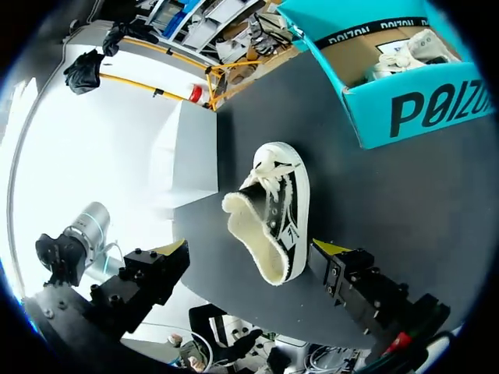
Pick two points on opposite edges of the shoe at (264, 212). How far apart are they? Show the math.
Real size ≈ 13.7 cm
Edges: (225, 212), (308, 214)
Apparent size = √((308 − 225)² + (214 − 212)²) = 83 px
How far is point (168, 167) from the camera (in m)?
0.692
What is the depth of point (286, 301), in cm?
27.1
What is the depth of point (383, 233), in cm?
17.7
